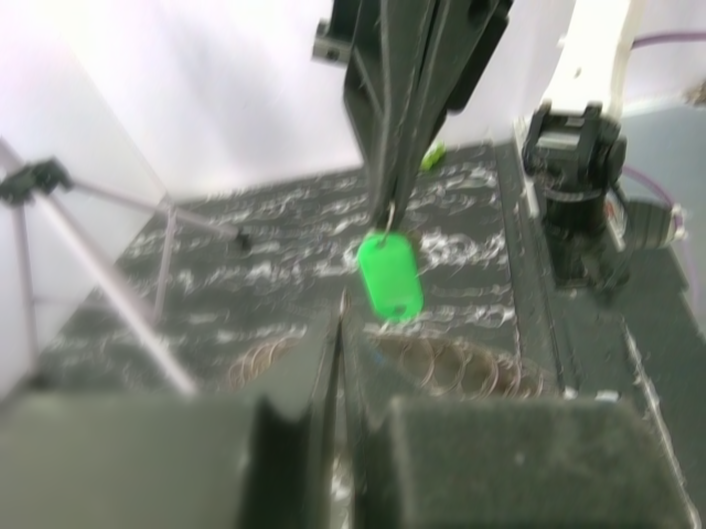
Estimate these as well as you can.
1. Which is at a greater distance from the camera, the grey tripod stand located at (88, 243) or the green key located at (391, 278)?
grey tripod stand
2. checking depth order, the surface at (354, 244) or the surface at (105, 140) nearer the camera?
surface at (354, 244)
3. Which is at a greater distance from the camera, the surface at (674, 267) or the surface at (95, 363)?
surface at (95, 363)
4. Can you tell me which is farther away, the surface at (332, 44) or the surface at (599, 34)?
surface at (599, 34)
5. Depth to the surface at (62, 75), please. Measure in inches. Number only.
30.1
